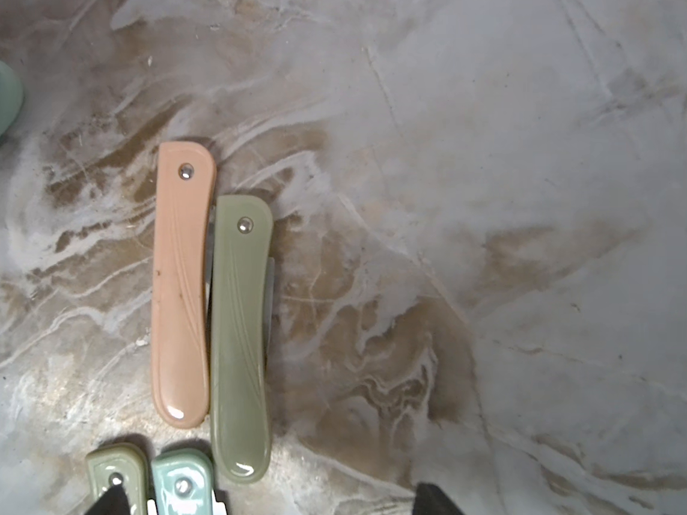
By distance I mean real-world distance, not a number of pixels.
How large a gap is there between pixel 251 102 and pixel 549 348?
14.1 centimetres

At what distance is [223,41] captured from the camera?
0.155 meters

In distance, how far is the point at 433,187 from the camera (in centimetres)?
16.2

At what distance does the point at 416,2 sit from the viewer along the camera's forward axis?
16.3 centimetres

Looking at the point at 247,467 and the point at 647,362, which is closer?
the point at 247,467

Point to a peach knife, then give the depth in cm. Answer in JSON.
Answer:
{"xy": [181, 287], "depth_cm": 14.1}

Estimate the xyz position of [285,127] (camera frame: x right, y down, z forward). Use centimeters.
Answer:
(-2.4, -4.7, 15.7)

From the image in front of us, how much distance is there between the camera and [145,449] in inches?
5.78

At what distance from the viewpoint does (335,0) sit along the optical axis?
160 mm

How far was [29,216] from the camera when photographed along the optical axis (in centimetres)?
14.3

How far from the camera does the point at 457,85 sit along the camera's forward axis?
0.164m

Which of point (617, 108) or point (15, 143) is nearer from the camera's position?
point (15, 143)

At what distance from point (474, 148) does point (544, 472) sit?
11.5 centimetres

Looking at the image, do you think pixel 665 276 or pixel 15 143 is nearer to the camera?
pixel 15 143

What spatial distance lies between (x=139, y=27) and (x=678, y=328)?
0.746 ft

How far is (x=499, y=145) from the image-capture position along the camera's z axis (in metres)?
0.165

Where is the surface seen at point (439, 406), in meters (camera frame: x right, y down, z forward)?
(0.034, 0.053, 0.158)

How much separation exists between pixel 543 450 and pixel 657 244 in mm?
81
